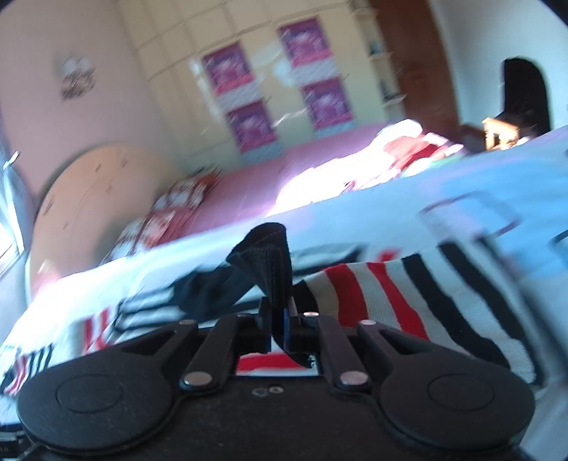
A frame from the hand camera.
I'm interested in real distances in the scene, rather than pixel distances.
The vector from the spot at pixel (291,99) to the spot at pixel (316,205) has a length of 220 cm.
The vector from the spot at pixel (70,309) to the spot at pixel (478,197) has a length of 83 cm.
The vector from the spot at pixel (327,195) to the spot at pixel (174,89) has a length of 212 cm.
